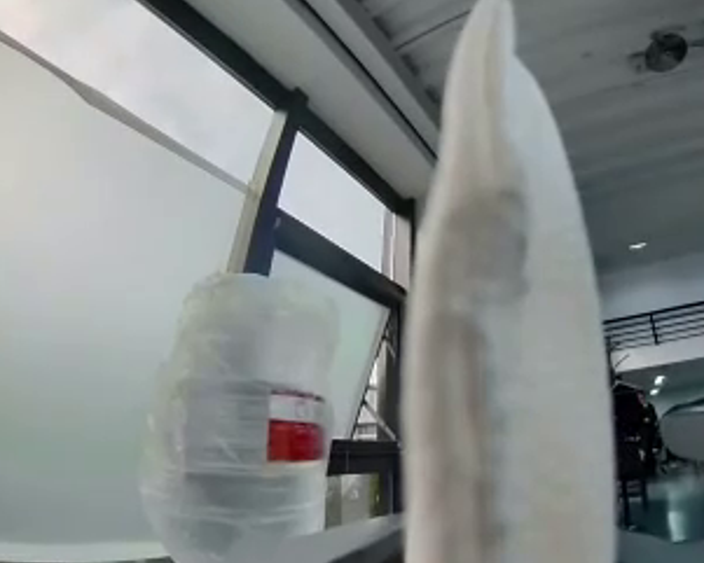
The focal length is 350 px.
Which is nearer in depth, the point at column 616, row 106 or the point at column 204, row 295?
point at column 204, row 295
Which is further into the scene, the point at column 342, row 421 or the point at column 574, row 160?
point at column 574, row 160
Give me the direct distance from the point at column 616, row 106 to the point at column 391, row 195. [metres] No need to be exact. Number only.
1.4
